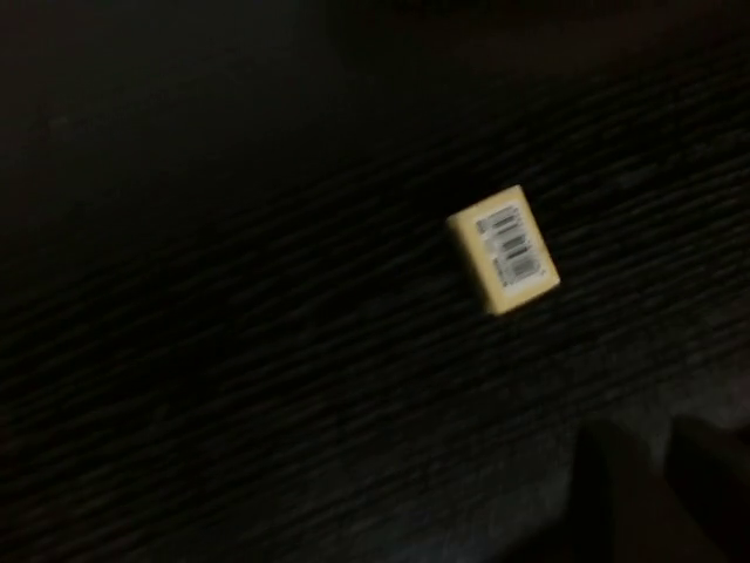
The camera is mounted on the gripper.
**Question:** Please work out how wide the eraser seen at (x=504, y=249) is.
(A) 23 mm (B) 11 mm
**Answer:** A

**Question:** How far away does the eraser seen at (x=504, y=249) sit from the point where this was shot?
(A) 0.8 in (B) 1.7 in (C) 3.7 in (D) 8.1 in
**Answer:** D

